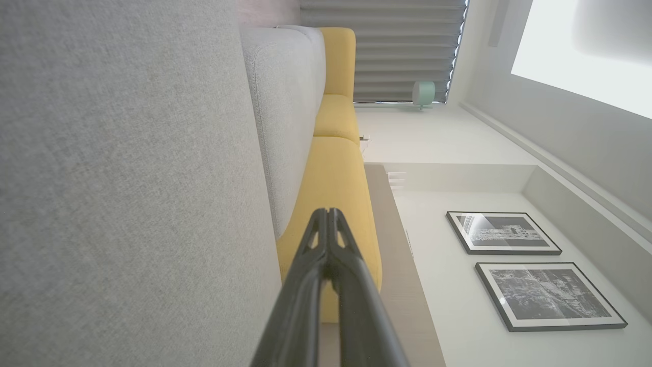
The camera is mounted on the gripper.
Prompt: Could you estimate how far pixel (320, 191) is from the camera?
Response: 111.6 cm.

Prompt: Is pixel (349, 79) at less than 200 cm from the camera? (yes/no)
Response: No.

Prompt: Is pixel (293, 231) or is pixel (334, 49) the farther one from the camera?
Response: Pixel (334, 49).

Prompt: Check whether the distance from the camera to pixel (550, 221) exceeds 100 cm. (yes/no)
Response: Yes.

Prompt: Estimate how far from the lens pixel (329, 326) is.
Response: 90.9 cm.

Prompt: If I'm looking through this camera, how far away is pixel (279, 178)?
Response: 67.9 cm.

